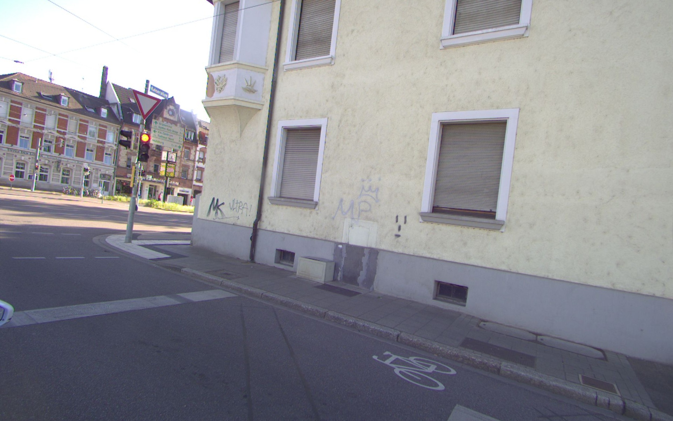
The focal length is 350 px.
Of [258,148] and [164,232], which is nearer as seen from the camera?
[258,148]

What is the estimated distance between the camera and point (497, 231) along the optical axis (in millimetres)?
6114

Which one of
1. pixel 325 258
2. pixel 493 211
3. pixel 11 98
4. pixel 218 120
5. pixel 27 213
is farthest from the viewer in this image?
pixel 11 98

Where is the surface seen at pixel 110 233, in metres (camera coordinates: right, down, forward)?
(-7.95, 0.45, 12.07)

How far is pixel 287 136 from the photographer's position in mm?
8926

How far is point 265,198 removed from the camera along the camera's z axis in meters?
9.01

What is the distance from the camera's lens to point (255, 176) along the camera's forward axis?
9.28m

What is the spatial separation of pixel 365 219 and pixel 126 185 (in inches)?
2366

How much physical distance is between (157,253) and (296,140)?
4.62 meters

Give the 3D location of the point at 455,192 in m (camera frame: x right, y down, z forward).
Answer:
(2.27, -0.51, 6.68)

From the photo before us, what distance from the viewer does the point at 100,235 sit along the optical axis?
11.2 metres

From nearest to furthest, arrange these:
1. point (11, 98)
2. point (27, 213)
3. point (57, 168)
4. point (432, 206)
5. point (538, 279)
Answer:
point (538, 279) → point (432, 206) → point (27, 213) → point (11, 98) → point (57, 168)

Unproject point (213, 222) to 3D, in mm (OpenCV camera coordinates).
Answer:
(-3577, 66, 9939)

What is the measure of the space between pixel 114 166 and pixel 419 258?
60.6 metres

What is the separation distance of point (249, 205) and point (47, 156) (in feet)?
175

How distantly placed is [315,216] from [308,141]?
1.84 meters

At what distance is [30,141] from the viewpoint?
1791 inches

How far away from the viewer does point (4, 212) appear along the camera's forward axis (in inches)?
539

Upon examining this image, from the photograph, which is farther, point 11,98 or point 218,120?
point 11,98

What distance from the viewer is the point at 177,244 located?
1073 centimetres

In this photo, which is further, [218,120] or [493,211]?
[218,120]

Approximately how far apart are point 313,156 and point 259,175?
65.9 inches

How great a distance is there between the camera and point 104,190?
53.8 meters
